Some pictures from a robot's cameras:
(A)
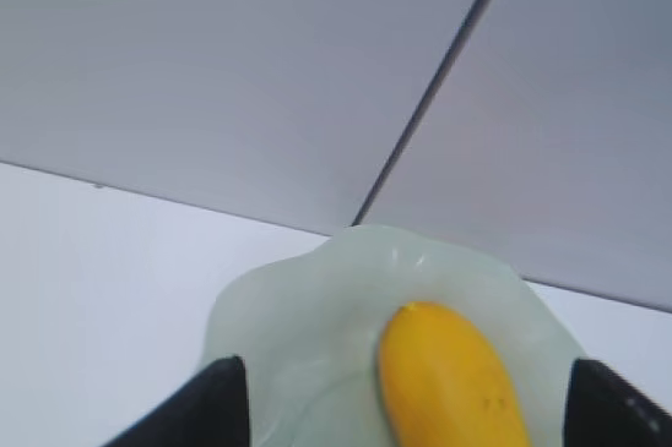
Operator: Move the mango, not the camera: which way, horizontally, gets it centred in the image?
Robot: left
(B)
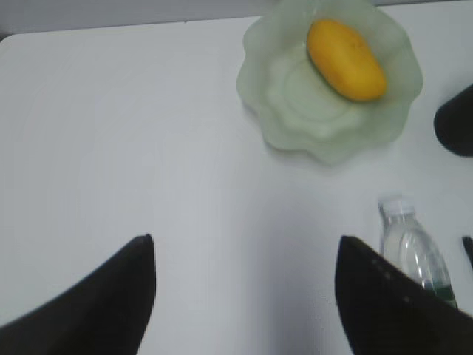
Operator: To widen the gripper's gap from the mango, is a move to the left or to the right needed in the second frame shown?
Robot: left
